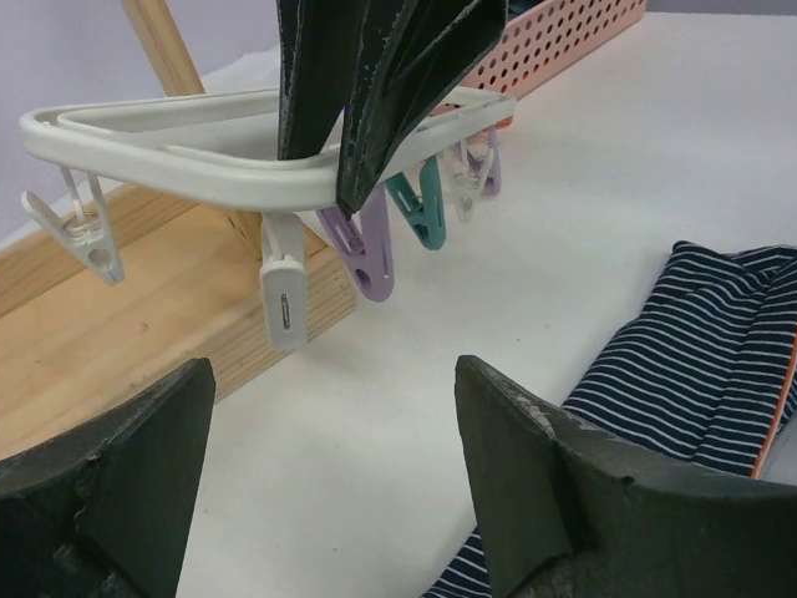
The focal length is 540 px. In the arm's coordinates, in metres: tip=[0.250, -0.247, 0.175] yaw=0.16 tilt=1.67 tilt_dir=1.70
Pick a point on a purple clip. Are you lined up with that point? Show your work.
Purple clip: at (364, 248)
Spot straight below the gripper: (426, 571)
Gap right in the picture ≈ 0.003 m
Gap up in the picture ≈ 0.094 m
Picture right, in the arm's axes = (cos(yaw), sin(yaw)) = (cos(0.16), sin(0.16)) = (0.987, 0.159)
Picture up, in the arm's axes = (-sin(yaw), cos(yaw)) = (-0.159, 0.987)
Move = gap right × picture right + gap up × picture up = 0.003 × (0.987, 0.159) + 0.094 × (-0.159, 0.987) = (-0.012, 0.093) m
New position = tip + move = (0.250, -0.247) + (-0.012, 0.093) = (0.238, -0.154) m
Distance to move = √((-0.012)² + 0.093²) = 0.094 m
Lined up (within 0.02 m)? 0.094 ≥ 0.02, so no
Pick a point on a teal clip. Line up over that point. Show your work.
Teal clip: at (422, 208)
Spot straight below the gripper: (426, 571)
Gap right in the picture ≈ 0.032 m
Gap up in the picture ≈ 0.134 m
Picture right, in the arm's axes = (cos(yaw), sin(yaw)) = (cos(0.16), sin(0.16)) = (0.987, 0.159)
Picture up, in the arm's axes = (-sin(yaw), cos(yaw)) = (-0.159, 0.987)
Move = gap right × picture right + gap up × picture up = 0.032 × (0.987, 0.159) + 0.134 × (-0.159, 0.987) = (0.010, 0.137) m
New position = tip + move = (0.250, -0.247) + (0.010, 0.137) = (0.260, -0.110) m
Distance to move = √(0.010² + 0.137²) = 0.137 m
Lined up to begin with (within 0.02 m)? 0.137 ≥ 0.02, so no
